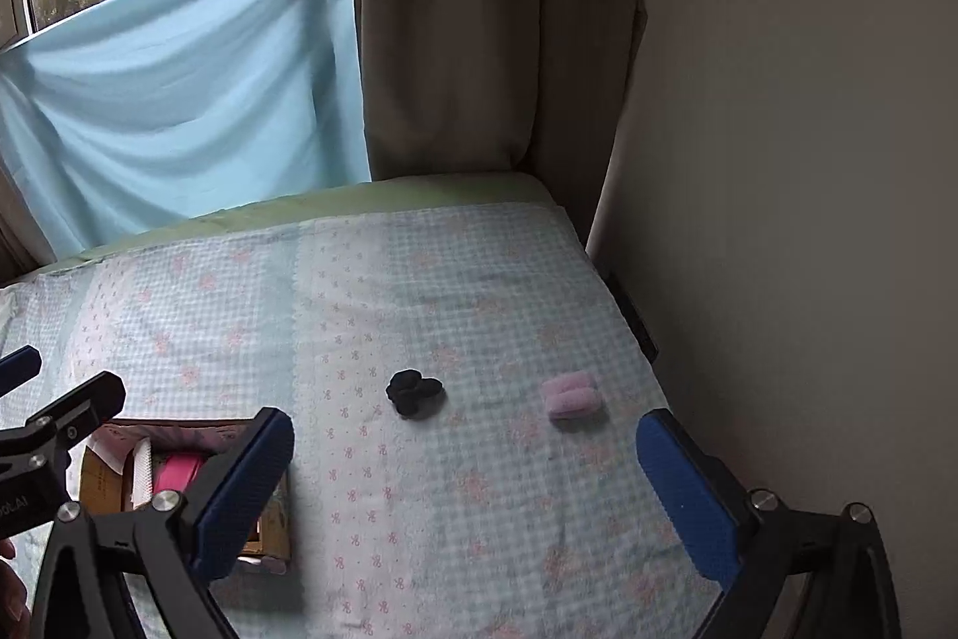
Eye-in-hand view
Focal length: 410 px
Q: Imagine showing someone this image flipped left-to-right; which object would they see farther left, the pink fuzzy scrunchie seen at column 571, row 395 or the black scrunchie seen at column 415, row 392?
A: the pink fuzzy scrunchie
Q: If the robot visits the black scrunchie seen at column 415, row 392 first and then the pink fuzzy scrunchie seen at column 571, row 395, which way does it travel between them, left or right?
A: right
